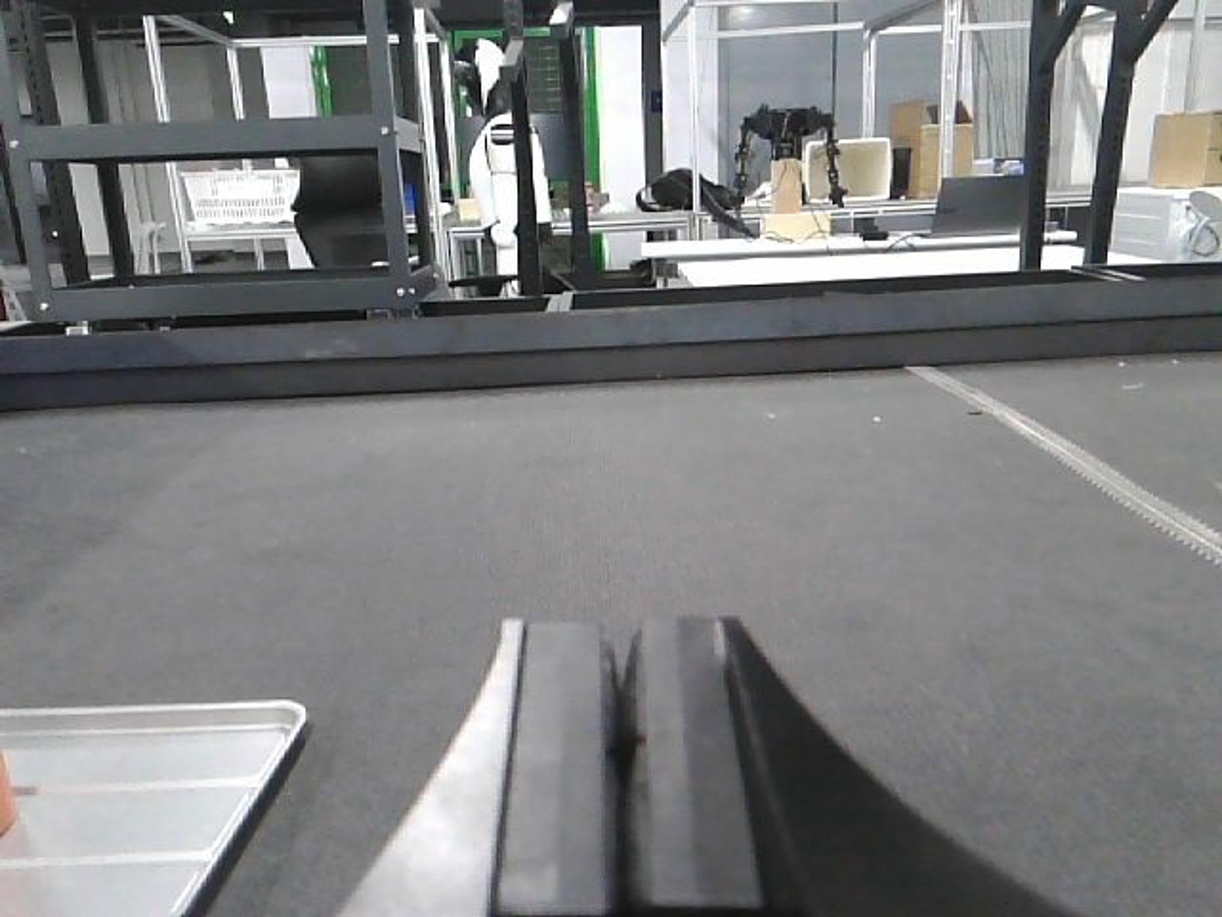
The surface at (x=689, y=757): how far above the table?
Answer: 19.3 cm
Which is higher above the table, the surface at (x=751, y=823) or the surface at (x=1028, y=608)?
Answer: the surface at (x=751, y=823)
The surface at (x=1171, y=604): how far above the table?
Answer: 0.0 cm
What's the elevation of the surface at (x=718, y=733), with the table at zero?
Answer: 19.3 cm
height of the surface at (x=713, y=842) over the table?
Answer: 19.2 cm
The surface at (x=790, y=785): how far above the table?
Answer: 19.3 cm
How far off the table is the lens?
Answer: 24.5 cm
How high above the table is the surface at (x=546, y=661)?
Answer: 19.3 cm
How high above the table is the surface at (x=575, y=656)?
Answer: 19.3 cm
